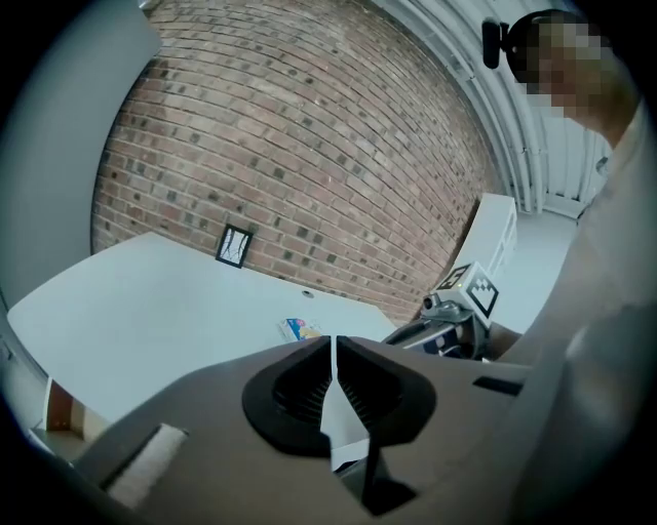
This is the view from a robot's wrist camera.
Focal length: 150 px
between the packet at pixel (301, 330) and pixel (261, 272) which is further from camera pixel (261, 272)
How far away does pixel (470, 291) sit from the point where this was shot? approx. 0.149 m
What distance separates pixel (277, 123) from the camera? approx. 0.460 m
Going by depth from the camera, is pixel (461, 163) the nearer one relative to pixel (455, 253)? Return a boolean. true
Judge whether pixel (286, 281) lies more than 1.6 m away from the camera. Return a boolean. false
